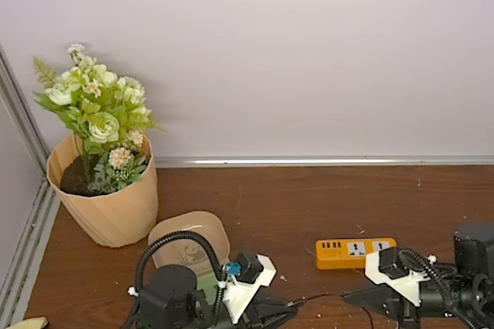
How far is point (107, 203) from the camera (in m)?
0.953
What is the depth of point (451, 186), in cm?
120.2
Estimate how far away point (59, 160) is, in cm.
103.4
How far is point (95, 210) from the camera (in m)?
0.967
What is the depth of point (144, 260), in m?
0.604
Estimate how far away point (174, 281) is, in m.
0.645
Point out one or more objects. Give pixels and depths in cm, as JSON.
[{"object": "artificial green white flowers", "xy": [109, 116], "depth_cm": 92.7}, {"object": "peach flower pot", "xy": [127, 217], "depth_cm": 98.8}]
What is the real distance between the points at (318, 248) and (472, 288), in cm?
44.3
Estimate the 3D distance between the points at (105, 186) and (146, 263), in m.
0.441
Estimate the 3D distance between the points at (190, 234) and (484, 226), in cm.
36.1
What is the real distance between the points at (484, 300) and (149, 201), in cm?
61.4
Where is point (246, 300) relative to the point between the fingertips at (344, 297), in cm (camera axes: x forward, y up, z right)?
-6.4, 0.7, -13.5
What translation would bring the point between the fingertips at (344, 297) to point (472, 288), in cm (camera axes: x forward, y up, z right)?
-12.0, 3.1, 13.6
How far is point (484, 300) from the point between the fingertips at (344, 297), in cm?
19.2
